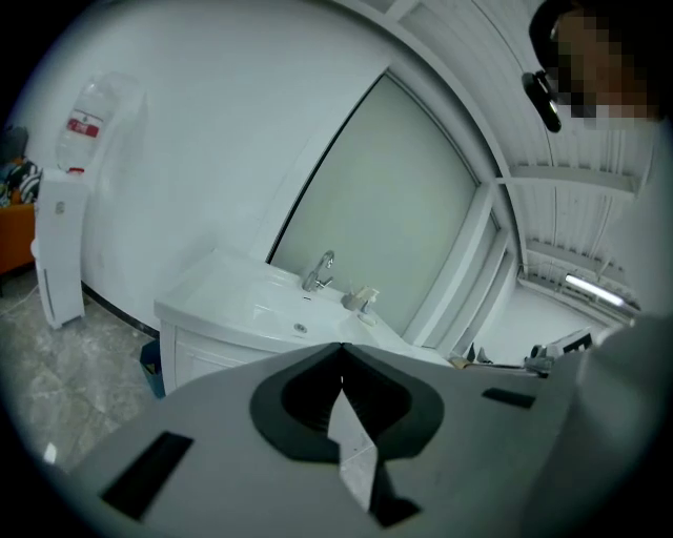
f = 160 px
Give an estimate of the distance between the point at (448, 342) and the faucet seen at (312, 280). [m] That's roughly 2.370 metres.
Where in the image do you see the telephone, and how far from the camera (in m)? I can't find the telephone in this picture.
